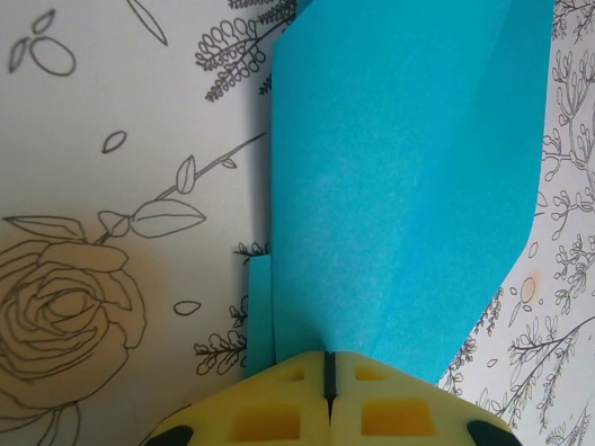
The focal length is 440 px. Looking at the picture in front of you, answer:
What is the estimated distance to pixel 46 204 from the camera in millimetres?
64

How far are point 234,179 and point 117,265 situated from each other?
24mm

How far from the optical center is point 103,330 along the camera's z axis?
70 millimetres

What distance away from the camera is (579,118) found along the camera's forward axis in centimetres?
15.0

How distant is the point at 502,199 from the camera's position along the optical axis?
111mm

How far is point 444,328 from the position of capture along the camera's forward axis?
0.361ft

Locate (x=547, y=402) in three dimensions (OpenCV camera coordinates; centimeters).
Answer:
(9.7, 7.0, 16.5)

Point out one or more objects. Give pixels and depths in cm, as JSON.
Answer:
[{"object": "paper", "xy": [407, 168], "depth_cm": 9.0}]

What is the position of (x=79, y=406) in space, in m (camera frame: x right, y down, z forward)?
(-0.034, 0.028, 0.070)

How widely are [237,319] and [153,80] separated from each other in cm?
4.4

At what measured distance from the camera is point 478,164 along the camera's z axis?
0.348 feet

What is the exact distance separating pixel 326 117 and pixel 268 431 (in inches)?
2.17

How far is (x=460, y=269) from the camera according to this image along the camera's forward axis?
109 mm

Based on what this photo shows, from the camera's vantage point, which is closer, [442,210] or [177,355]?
[177,355]

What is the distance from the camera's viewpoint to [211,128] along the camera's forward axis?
75 millimetres

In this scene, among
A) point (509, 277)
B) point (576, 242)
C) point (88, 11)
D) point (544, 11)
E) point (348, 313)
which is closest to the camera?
point (88, 11)

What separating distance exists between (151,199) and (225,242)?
0.60 inches
